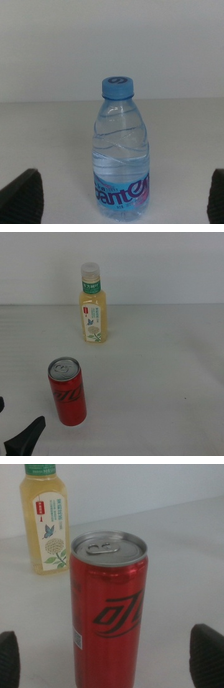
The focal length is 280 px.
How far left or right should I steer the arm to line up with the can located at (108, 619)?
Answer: right: 0.4 cm
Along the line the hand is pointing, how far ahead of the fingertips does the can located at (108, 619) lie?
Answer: approximately 7.3 cm
